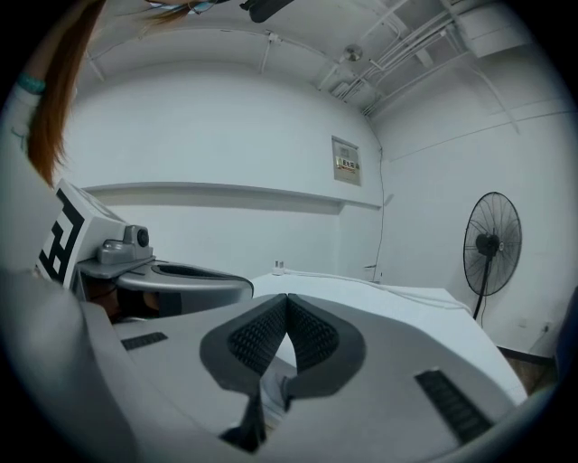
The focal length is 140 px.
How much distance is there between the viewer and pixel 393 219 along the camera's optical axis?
57.33 inches

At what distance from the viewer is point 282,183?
1114 millimetres

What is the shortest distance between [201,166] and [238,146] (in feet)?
1.097

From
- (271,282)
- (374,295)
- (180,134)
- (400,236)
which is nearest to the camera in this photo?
(374,295)

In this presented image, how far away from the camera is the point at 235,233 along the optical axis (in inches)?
43.27

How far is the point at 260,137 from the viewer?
1.041 m

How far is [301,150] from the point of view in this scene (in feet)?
3.900

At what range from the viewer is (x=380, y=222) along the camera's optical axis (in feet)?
5.201

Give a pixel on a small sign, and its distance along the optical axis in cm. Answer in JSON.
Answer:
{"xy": [347, 161], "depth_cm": 143.5}

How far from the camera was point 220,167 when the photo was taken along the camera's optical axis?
92.7 cm

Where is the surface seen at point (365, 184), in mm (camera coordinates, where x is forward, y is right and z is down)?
(1500, 928, -526)

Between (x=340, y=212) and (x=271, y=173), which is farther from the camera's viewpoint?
(x=340, y=212)

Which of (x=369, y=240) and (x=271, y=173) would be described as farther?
(x=369, y=240)

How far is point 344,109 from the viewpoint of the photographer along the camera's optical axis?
1.448 meters

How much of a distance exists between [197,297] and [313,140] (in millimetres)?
1532

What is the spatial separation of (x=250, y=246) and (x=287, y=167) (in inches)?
29.82

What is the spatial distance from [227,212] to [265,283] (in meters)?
0.936

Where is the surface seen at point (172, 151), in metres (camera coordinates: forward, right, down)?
(0.772, -0.904, -0.590)
